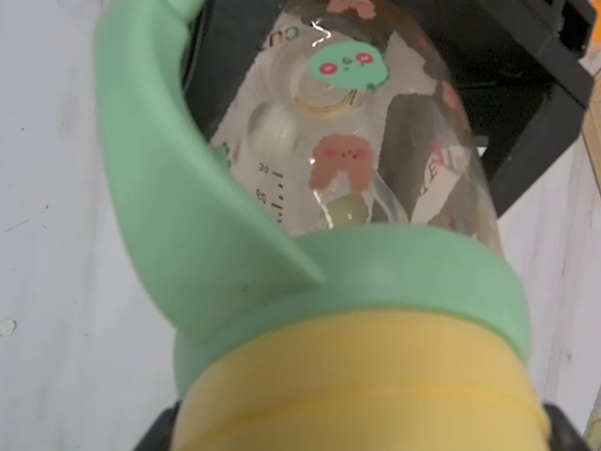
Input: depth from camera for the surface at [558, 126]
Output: The camera is 13.7 cm from the surface at [558, 126].
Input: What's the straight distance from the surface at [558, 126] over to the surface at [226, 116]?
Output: It's about 9.2 cm.
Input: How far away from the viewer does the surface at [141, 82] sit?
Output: Maybe 7.9 cm.
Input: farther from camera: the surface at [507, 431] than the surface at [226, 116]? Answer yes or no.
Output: No
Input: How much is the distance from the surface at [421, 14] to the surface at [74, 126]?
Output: About 18.8 cm apart.
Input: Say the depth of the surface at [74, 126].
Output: I'd estimate 25.6 cm.
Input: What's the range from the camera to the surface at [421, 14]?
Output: 12.5 cm from the camera.
